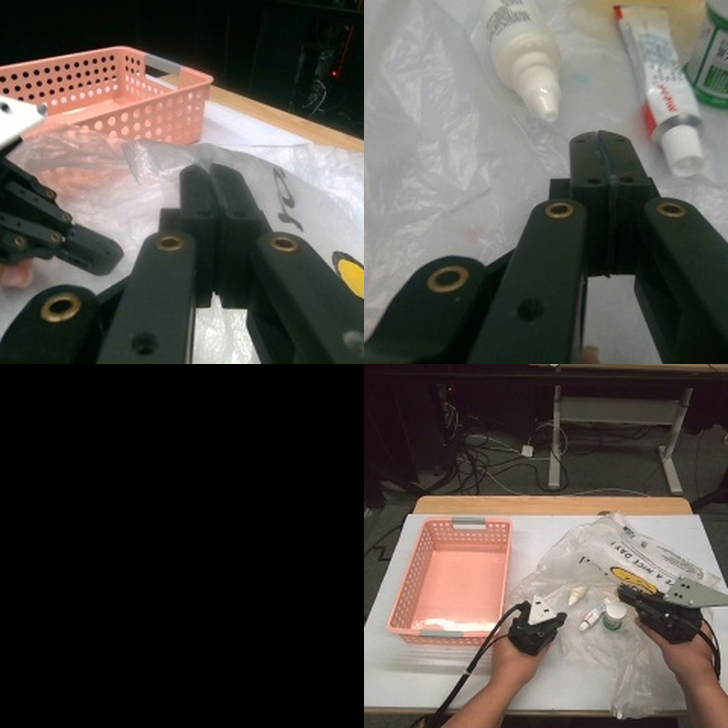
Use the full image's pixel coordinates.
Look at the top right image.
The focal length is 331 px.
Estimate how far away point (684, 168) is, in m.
0.13
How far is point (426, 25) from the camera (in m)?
0.18
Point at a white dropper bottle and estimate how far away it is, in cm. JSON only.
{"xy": [519, 50], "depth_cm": 13.4}
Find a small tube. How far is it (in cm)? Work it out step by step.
Location: (663, 94)
Edge pixels: (641, 94), (687, 81)
Size in the image = √((687 − 641)² + (94 − 81)²) = 48 px
Actual size ≈ 2.2 cm
Distance from the camera = focal length × actual size ÷ size in the image = 331 × 2.2 ÷ 48 = 15.2 cm
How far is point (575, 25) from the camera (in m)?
0.19
